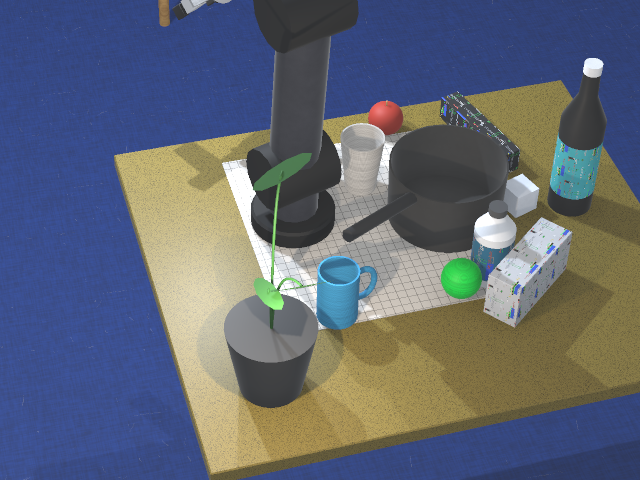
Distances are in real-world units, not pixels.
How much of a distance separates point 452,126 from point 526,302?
36.2cm

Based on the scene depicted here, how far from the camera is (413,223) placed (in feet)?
8.701

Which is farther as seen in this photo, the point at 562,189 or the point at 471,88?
the point at 471,88

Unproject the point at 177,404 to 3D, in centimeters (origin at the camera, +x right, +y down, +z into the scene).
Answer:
(-30.1, 34.8, 338.0)

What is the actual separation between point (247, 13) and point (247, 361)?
2.211 metres

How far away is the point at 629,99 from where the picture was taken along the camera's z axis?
416.2 centimetres

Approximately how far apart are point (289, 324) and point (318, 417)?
15.3 centimetres

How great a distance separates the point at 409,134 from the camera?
2717 millimetres

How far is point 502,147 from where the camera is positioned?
2.804m

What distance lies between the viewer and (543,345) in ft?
8.300

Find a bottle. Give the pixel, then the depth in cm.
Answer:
(492,238), 254.3 cm

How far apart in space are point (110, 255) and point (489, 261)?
1.355m

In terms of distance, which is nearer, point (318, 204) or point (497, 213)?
point (497, 213)

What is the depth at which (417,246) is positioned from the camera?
2682 millimetres

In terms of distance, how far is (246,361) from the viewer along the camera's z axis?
233.6 cm

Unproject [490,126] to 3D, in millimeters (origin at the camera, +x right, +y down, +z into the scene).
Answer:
(303, -202, 2845)

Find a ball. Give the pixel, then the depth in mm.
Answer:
(461, 278), 2551 mm

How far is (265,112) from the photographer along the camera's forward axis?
4.087 metres

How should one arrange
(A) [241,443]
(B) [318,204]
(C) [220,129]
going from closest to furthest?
1. (A) [241,443]
2. (B) [318,204]
3. (C) [220,129]
